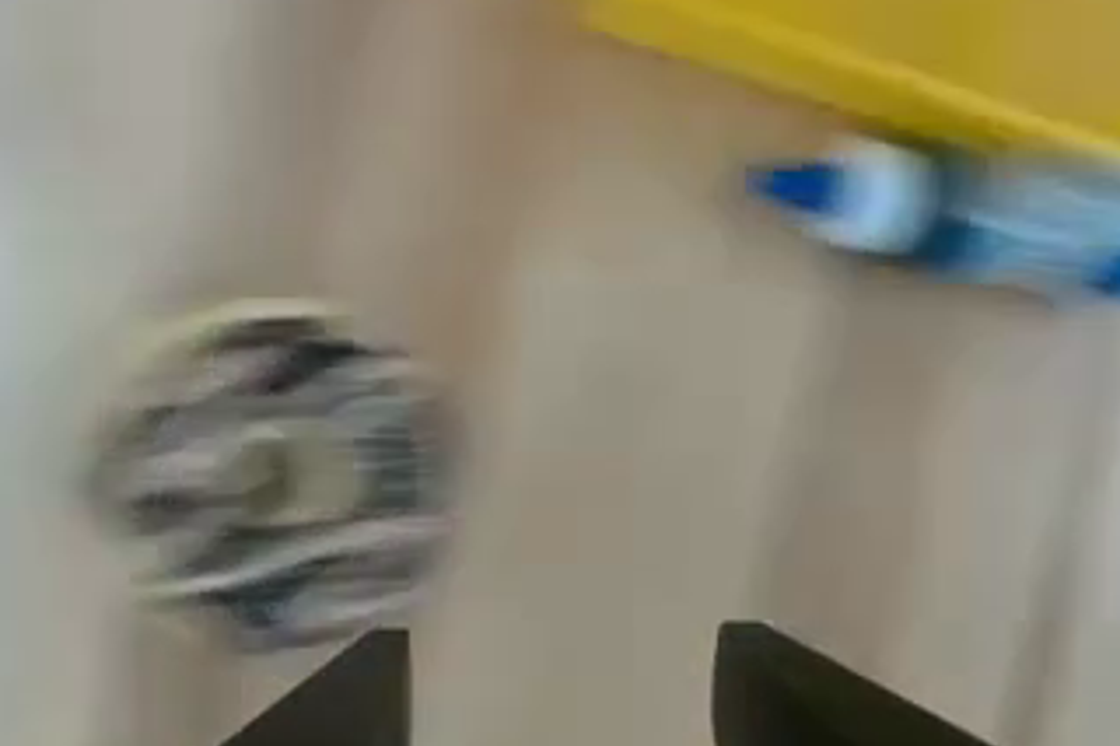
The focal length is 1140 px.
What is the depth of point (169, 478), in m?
0.26
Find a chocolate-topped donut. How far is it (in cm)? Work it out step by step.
Location: (271, 474)
Opposite edges: (124, 385), (432, 558)
Apparent size = sqrt((432 - 124)**2 + (558 - 385)**2) = 353 px
Physical size ~ 8.9 cm
Depth = focal length * physical size / apparent size = 1140 * 8.9 / 353 = 28.7 cm
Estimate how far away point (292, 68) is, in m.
0.29
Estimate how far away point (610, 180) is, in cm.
30.7
